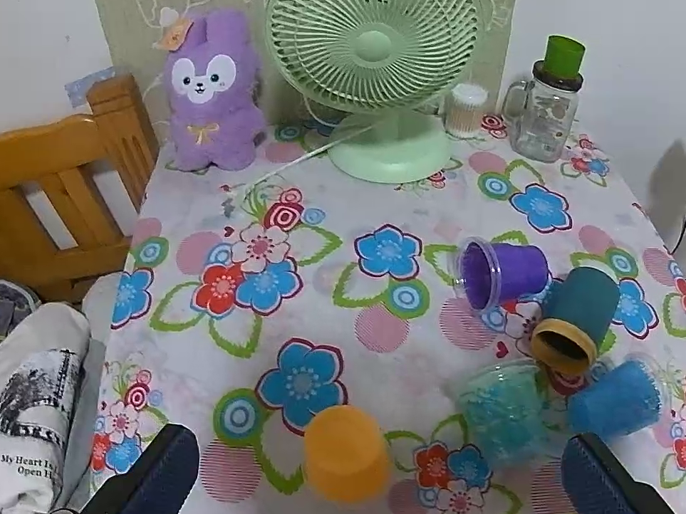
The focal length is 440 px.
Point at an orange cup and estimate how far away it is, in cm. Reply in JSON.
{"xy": [346, 453], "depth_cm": 28.9}
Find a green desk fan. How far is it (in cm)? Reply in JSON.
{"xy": [373, 49], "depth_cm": 36.6}
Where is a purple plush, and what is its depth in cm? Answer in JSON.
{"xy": [213, 92], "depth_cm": 49.2}
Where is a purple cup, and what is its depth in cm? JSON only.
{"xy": [501, 273], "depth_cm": 39.6}
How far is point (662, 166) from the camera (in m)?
0.82
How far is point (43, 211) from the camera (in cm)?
64.8
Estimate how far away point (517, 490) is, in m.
0.35
